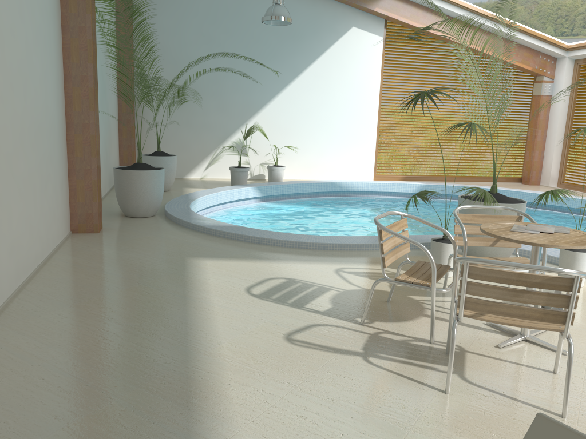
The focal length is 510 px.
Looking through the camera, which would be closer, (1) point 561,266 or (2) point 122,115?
(1) point 561,266

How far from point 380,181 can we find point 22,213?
28.1 ft

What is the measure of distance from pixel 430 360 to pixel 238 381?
1139 mm

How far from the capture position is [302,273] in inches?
180

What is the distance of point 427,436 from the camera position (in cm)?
225

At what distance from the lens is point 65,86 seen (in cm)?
542

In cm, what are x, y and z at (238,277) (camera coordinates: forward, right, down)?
(439, -47, 50)

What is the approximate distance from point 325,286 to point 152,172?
335 cm

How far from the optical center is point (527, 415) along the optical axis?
8.02 ft

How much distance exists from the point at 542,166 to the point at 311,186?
20.1 ft

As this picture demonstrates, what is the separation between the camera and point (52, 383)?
2560 mm

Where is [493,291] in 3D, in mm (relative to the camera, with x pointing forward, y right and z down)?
(2544, 1003, 360)

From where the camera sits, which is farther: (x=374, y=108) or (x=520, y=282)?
(x=374, y=108)

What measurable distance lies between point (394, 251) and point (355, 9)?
29.8ft

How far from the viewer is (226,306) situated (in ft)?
12.1

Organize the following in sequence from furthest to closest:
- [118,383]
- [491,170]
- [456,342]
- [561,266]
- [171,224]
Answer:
1. [491,170]
2. [171,224]
3. [561,266]
4. [456,342]
5. [118,383]

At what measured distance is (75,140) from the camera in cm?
555

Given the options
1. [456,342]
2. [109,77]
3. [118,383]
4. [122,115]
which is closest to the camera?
[118,383]

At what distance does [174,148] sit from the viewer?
10922 mm

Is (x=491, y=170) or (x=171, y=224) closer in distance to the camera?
(x=171, y=224)

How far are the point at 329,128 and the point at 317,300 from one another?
817 cm

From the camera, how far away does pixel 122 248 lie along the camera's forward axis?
5.19 meters

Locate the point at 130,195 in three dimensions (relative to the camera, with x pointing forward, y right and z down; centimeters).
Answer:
(656, -211, -31)
